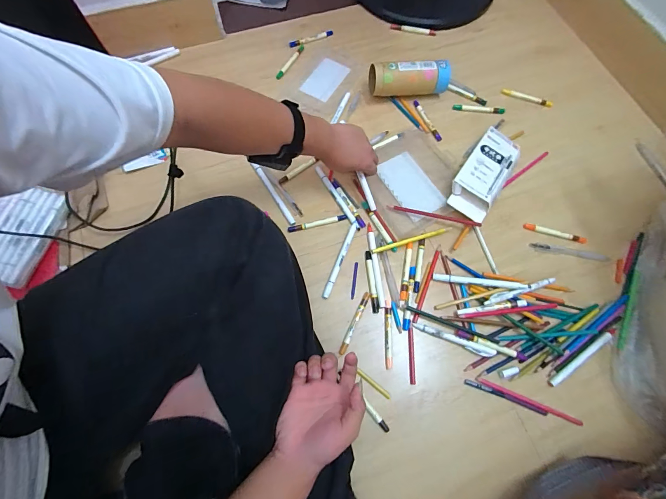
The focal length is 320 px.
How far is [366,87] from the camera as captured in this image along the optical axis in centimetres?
68.2

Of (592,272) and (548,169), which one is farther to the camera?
(548,169)

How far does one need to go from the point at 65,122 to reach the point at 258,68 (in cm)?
58.0

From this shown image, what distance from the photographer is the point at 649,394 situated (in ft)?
1.596

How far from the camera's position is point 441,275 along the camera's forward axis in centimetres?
55.5

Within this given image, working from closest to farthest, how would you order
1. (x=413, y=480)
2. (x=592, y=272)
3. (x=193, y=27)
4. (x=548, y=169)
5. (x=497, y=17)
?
(x=413, y=480) < (x=592, y=272) < (x=548, y=169) < (x=193, y=27) < (x=497, y=17)

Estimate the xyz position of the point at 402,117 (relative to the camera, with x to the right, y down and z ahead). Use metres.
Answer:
(0.144, -0.273, 0.673)

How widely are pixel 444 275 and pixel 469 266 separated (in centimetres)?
5.2

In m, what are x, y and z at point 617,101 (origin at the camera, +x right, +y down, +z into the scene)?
(0.616, -0.319, 0.701)

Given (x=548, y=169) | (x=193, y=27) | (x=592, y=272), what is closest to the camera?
(x=592, y=272)

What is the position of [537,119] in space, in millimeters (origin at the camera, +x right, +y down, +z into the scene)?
(426, -271, 677)

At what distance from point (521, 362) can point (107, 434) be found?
58.5cm

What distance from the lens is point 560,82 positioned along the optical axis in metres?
0.718

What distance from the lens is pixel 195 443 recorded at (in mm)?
414

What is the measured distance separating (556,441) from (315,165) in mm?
598

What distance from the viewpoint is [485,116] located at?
0.681m

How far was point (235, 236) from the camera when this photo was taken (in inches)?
15.70

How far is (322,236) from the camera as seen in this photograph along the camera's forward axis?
586mm

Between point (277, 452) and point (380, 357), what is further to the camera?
point (380, 357)

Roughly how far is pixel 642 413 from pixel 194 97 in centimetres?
73.6

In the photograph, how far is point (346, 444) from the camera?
366 millimetres

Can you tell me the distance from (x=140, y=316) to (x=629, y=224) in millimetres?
795

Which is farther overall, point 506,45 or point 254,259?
point 506,45
